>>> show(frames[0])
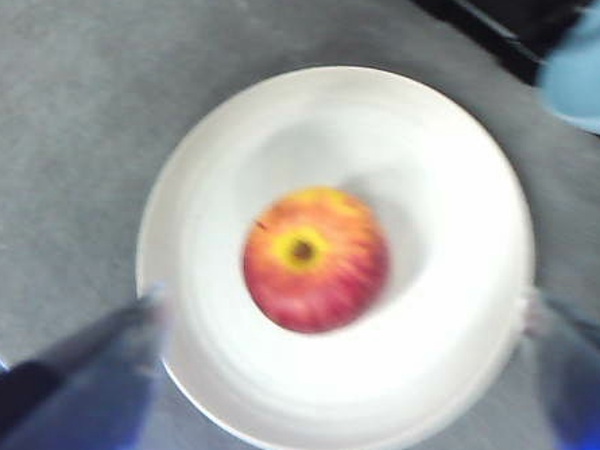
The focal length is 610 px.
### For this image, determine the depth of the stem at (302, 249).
26.9cm

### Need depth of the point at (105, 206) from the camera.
35.8cm

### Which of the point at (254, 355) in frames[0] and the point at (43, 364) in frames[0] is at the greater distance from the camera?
The point at (254, 355) in frames[0]

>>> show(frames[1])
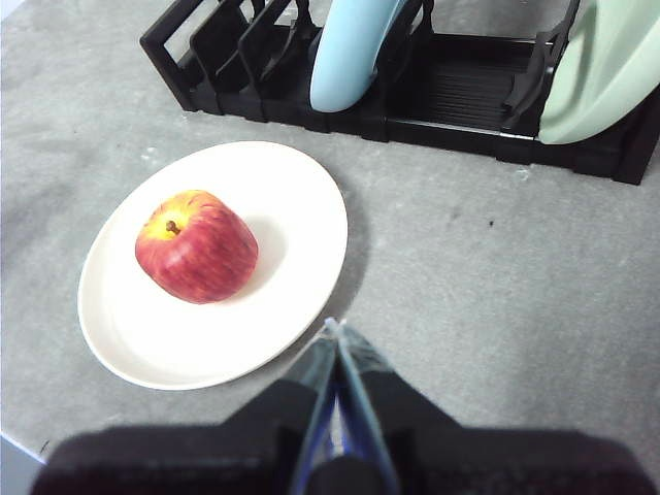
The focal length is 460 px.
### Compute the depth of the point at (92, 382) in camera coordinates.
32.1cm

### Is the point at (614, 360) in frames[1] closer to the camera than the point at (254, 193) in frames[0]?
Yep

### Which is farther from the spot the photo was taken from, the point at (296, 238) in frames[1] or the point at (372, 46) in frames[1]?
The point at (296, 238) in frames[1]

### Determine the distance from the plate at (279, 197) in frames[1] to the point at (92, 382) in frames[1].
18.5cm

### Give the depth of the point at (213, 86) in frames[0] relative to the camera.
35.9cm

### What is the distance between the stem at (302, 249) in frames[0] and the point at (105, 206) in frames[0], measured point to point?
14.4cm

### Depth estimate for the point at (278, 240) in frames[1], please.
34.5cm

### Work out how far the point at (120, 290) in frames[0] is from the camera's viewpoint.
34.8cm

